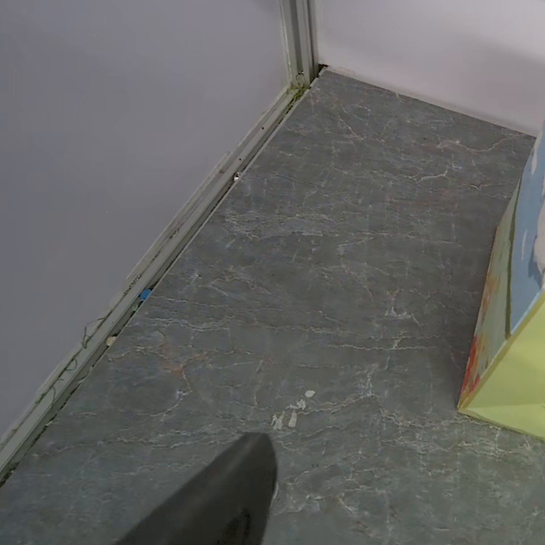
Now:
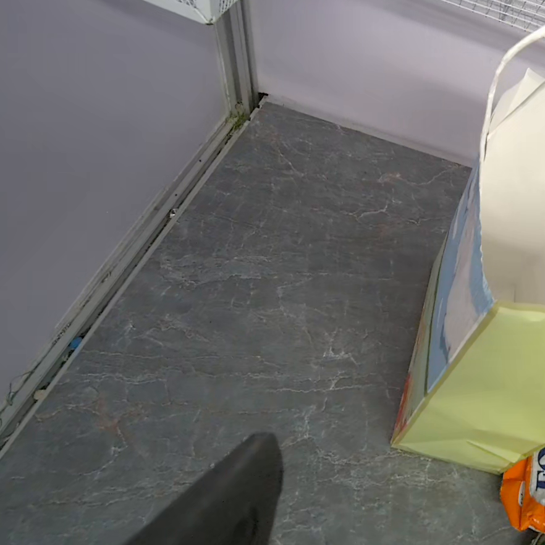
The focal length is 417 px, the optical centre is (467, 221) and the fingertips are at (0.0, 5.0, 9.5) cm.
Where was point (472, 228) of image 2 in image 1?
out of view
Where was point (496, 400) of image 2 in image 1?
out of view
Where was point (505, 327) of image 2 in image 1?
out of view
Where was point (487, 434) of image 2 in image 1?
out of view
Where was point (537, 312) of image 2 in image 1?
out of view
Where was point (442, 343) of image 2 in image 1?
[532, 270]
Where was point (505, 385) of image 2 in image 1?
out of view
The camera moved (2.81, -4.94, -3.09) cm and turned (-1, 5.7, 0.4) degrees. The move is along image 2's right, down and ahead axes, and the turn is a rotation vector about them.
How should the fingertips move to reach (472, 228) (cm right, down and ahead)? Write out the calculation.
In image 1: out of view, so can't triangulate
Depth ≈ 23.0 cm
Right of the camera = (x - centre x) · depth / focal length = (472 - 467) · 23.0 / 417 = 0.3 cm
Down from the camera = (y - centre y) · depth / focal length = (228 - 221) · 23.0 / 417 = 0.4 cm
From the fingertips = (right, down, depth) - fingertips = (0.3, 0.4, 23.0) - (0.0, 5.0, 9.5) = (0.3, -4.6, 13.5) cm
If I closed now, would that point be between the fingertips? no
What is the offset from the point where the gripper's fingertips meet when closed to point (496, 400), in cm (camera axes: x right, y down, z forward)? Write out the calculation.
In image 1: out of view, so can't triangulate
Depth ≈ 27.7 cm
Right of the camera ≈ 1.9 cm
Down from the camera ≈ 11.1 cm
From the fingertips = (right, down, depth) - fingertips = (1.9, 11.1, 27.7) - (0.0, 5.0, 9.5) = (1.9, 6.1, 18.2) cm
If I closed now, would that point be between the fingertips? no
